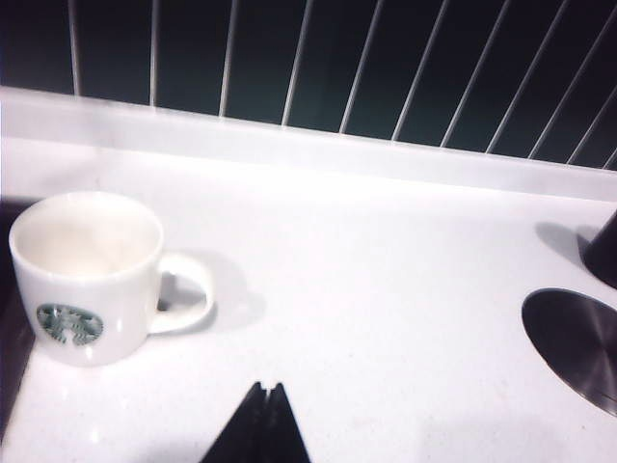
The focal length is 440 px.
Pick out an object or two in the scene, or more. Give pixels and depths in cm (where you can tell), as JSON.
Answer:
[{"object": "white counter", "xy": [386, 252], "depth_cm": 49.3}, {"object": "mug", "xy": [91, 274]}]

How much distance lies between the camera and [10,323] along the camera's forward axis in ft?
1.01

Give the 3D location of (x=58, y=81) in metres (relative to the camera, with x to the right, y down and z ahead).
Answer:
(-0.271, -0.158, 0.467)

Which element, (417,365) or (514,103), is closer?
(417,365)

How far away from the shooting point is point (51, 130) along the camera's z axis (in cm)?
48.6

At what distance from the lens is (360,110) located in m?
0.56

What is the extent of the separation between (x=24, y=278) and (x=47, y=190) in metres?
0.22

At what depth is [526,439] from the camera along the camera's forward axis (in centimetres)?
34.3

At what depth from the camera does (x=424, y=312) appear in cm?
43.0

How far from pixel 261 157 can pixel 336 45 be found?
0.529 ft

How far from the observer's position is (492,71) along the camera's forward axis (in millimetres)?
571

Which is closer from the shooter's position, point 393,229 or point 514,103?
point 393,229

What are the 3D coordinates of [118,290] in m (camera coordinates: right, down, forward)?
(-0.116, 0.036, 0.261)

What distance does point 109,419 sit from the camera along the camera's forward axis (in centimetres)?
27.8

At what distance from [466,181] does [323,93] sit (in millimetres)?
269

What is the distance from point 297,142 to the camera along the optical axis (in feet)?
1.83

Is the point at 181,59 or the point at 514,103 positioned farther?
the point at 514,103

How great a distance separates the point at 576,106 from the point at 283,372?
57.8 centimetres
